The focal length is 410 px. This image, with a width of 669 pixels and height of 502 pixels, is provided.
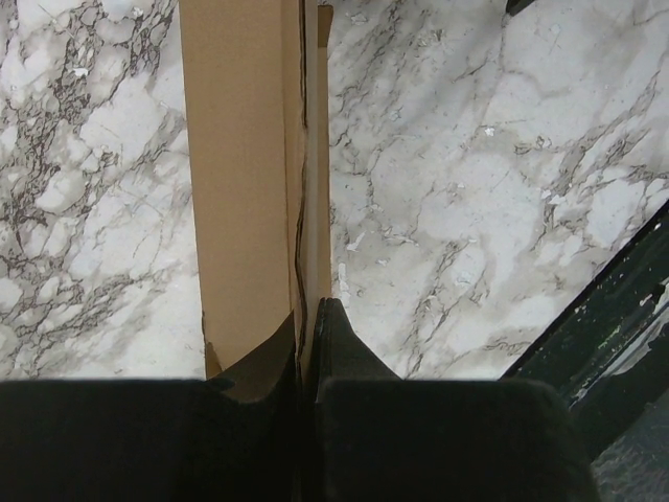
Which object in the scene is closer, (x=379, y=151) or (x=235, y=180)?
(x=235, y=180)

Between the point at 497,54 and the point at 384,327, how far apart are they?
0.726ft

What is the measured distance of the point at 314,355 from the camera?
0.096m

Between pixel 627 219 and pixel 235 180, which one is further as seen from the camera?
pixel 627 219

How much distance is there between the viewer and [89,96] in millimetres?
278

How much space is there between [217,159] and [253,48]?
0.054 meters

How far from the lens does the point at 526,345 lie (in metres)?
0.349

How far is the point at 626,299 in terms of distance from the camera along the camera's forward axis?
347 millimetres

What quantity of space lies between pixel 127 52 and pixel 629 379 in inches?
18.90

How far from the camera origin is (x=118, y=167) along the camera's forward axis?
0.290 meters

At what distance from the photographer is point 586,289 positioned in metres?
0.342

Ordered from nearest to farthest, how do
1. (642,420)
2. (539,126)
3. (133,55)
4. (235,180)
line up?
1. (235,180)
2. (133,55)
3. (539,126)
4. (642,420)

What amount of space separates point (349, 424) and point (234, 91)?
0.619 ft

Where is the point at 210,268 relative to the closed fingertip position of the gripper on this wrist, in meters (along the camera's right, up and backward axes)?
(-0.061, 0.012, -0.069)

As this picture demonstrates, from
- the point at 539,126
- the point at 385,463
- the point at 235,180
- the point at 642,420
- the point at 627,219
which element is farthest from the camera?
the point at 642,420

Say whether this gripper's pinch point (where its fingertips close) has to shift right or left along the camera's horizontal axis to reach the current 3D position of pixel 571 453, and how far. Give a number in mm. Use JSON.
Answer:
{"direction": "right", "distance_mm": 25}

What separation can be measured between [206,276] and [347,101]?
6.33 inches

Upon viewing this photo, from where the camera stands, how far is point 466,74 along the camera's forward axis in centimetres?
29.4

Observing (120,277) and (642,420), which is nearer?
(120,277)

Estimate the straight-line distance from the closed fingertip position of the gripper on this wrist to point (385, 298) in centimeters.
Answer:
18.6

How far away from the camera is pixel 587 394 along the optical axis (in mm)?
362

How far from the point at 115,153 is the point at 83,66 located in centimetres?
5.9

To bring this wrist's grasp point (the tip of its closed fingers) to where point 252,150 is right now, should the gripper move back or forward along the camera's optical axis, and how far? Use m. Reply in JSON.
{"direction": "forward", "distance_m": 0.047}

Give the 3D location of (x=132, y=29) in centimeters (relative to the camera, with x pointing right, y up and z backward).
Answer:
(-13.8, 15.1, -27.1)

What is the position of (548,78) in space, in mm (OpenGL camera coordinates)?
(155, 131, -299)

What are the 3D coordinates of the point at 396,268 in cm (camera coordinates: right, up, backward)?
(4.6, -0.9, -32.4)

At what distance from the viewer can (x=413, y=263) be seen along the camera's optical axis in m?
0.324
